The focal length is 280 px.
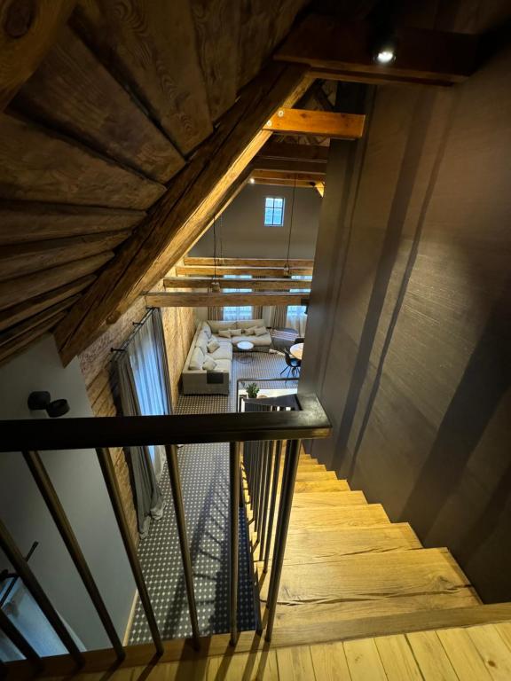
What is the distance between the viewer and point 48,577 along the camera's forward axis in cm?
161

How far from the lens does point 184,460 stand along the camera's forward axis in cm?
441

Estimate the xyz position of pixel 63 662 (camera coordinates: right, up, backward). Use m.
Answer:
(-0.57, -0.96, -0.84)

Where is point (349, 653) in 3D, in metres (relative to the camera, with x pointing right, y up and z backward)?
(0.30, -1.00, -0.90)

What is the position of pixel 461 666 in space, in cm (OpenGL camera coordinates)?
(65, -103, -89)

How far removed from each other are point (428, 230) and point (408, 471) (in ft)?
4.56

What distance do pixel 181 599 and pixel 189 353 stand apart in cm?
475

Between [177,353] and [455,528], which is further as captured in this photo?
[177,353]

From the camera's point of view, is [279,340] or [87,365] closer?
[87,365]

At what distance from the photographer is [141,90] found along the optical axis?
0.67 meters

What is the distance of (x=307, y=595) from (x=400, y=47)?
2347 millimetres

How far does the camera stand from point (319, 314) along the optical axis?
3.18m

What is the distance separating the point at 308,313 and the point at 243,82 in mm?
2684

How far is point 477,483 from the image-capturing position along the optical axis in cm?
125

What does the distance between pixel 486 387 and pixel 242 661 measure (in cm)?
133

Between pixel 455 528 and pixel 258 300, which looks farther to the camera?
pixel 258 300

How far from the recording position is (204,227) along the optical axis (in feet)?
12.7

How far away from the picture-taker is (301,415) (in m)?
0.62

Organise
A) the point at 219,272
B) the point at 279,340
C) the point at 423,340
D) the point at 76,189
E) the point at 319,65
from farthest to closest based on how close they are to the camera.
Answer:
the point at 279,340 > the point at 219,272 > the point at 423,340 > the point at 319,65 > the point at 76,189

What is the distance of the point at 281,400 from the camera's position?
3311mm

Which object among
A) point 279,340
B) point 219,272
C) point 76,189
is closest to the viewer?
point 76,189

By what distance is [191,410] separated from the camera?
5.68 m

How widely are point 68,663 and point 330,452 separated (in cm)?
244
